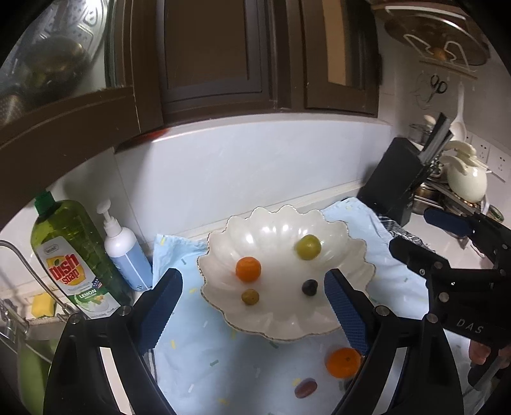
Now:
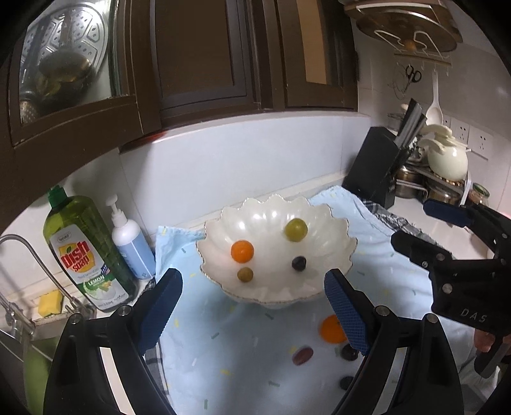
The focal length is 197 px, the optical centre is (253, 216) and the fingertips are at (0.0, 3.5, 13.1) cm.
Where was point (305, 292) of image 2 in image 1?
[315, 325]
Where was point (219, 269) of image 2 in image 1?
[222, 289]
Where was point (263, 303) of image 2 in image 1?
[268, 334]
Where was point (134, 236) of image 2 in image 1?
[129, 247]
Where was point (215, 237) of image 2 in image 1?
[219, 251]
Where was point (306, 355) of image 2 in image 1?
[309, 388]
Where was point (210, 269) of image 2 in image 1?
[212, 290]
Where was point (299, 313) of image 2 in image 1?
[306, 344]
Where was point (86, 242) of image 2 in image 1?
[74, 255]
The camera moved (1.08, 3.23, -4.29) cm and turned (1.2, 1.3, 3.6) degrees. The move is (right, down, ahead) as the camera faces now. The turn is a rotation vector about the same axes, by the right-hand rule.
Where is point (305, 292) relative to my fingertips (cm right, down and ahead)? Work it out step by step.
Same point in image 1: (315, 325)
Lens distortion: too large to triangulate
Estimated depth ~ 28.8 cm
Right of the camera ~ 8.2 cm
Down from the camera ~ 12.1 cm
Offset = (right, down, depth) - fingertips = (8.2, 12.1, 28.8) - (0.0, 3.5, 13.1) = (8.2, 8.6, 15.7) cm
Between the fingers? no
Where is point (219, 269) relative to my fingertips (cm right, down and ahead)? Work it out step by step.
Same point in image 1: (222, 289)
Lens distortion: too large to triangulate
Estimated depth ~ 33.3 cm
Right of the camera ~ -5.9 cm
Down from the camera ~ 9.2 cm
Offset = (right, down, depth) - fingertips = (-5.9, 9.2, 33.3) - (0.0, 3.5, 13.1) = (-5.9, 5.7, 20.2) cm
Between the fingers? no
